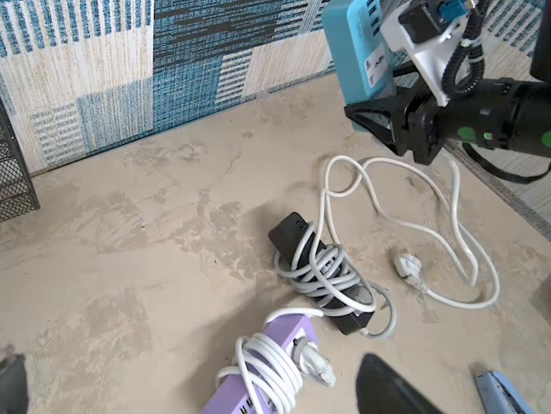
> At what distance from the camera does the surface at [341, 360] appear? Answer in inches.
about 18.9 in
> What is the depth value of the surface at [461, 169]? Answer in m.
about 0.760 m
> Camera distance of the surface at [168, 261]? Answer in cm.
about 45.9 cm
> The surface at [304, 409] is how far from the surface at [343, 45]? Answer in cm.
about 39.3 cm
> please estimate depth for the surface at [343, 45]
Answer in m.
about 0.375 m
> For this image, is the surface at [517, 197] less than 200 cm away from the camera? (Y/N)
Y
